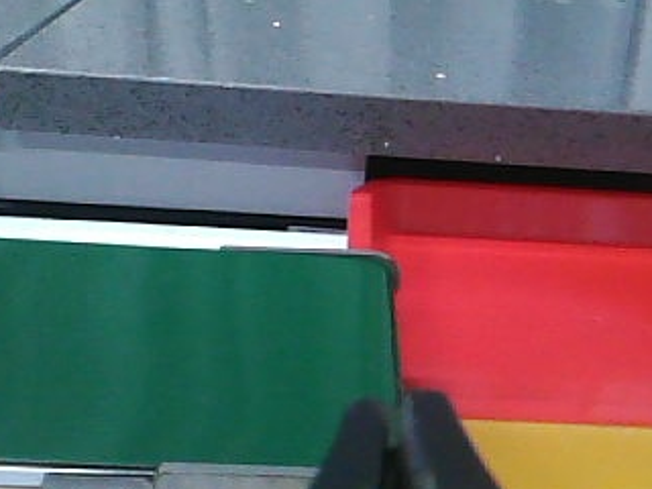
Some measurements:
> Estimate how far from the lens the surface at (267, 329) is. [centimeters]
~38.7 centimeters.
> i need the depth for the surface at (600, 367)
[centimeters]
~49.8 centimeters.
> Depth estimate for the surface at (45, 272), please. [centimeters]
~42.3 centimeters.
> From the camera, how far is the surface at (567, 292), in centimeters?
~57.0 centimeters.
